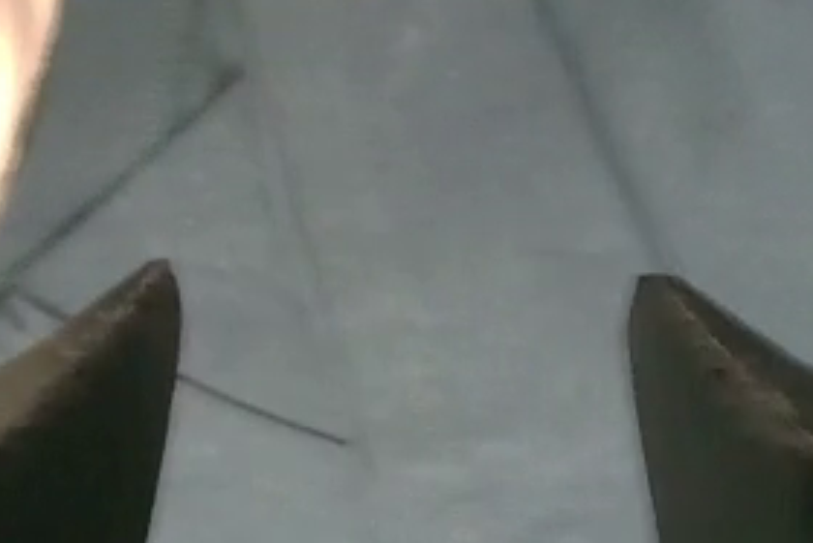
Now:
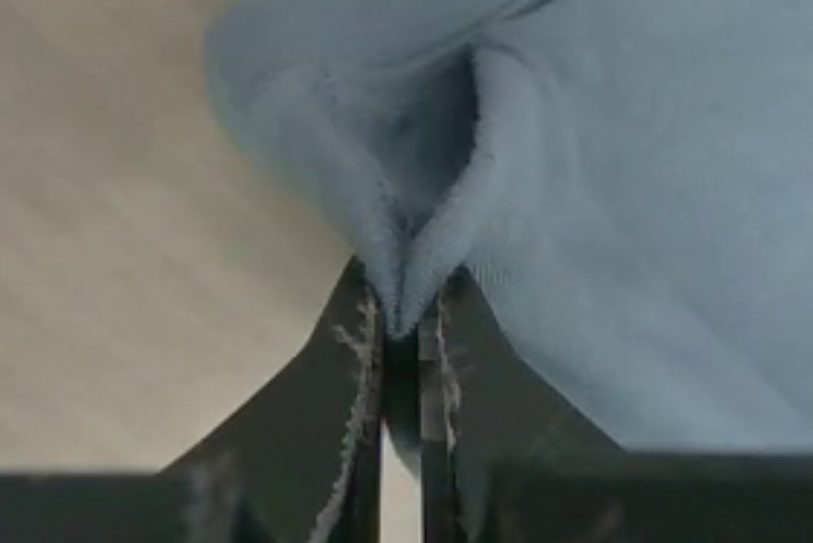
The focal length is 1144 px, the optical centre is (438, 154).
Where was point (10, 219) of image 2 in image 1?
out of view
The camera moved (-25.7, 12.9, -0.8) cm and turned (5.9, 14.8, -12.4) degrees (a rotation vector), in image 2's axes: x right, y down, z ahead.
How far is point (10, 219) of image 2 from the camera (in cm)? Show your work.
Same point in image 1: out of view, so can't triangulate
Depth ≈ 19.5 cm
